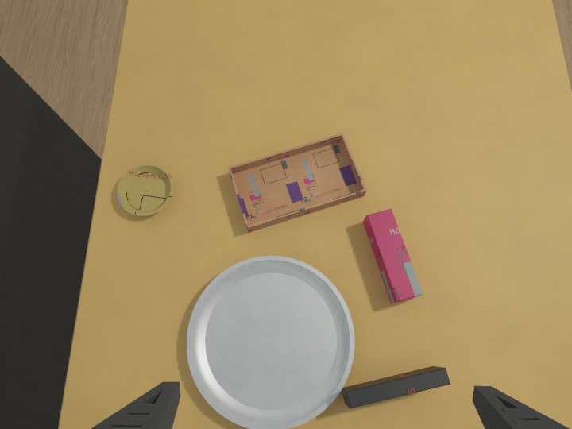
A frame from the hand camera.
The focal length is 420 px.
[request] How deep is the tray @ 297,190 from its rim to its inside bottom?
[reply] Roughly 14 mm
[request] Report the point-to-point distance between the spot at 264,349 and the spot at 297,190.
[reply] Roughly 155 mm
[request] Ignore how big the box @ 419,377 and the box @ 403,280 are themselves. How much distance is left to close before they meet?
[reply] Roughly 59 mm
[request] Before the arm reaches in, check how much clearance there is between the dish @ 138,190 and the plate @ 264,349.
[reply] Roughly 87 mm
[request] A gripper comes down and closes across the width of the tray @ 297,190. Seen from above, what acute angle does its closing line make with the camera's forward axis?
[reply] Roughly 18°
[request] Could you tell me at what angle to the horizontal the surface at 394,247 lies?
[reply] Roughly 0°
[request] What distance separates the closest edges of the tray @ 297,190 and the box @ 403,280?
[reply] Roughly 24 mm
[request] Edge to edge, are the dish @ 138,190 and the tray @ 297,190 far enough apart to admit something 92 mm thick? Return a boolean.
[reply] False
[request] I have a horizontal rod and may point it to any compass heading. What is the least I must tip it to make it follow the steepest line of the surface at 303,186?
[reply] Roughly 0°
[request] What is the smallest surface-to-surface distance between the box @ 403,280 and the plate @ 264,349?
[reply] Roughly 41 mm
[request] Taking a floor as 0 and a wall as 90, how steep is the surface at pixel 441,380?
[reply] Roughly 0°
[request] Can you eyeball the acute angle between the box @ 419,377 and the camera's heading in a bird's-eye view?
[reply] Roughly 78°
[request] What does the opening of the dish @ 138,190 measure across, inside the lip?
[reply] Roughly 50 mm
